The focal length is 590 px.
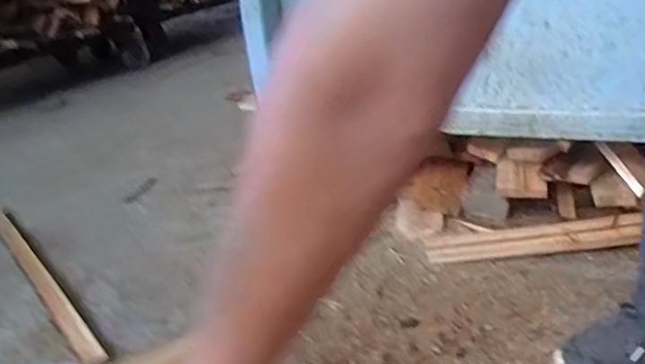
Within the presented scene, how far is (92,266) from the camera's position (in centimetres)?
92.5

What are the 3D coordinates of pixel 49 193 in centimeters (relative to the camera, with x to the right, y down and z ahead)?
(-54.8, 2.3, 120.8)

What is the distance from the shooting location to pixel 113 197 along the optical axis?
118.2 centimetres

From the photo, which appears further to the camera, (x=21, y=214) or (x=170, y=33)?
(x=170, y=33)

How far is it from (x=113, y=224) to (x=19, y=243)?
0.495 ft

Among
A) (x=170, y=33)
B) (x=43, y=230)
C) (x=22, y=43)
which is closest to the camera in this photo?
(x=43, y=230)

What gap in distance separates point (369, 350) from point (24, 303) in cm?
50.3

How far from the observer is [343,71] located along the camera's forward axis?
0.235m

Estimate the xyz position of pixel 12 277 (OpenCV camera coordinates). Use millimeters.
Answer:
(-472, 145, 918)

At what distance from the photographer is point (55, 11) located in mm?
2152

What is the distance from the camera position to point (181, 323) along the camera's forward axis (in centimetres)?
76.4

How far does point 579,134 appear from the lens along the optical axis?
0.801 m

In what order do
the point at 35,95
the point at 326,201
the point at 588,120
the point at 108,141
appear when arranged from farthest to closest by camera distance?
the point at 35,95 > the point at 108,141 > the point at 588,120 > the point at 326,201

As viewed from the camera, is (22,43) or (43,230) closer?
(43,230)

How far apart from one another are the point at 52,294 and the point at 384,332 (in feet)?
1.565

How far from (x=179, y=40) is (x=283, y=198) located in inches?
106.21

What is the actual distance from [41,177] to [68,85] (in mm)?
1285

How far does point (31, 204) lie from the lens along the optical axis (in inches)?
45.40

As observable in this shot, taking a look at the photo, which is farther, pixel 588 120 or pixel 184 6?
pixel 184 6

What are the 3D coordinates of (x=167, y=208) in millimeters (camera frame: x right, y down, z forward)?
(-292, 50, 1126)

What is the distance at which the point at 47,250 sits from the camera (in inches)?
38.99

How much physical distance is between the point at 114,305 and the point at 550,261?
1.977 feet

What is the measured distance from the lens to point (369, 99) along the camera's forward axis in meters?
0.244
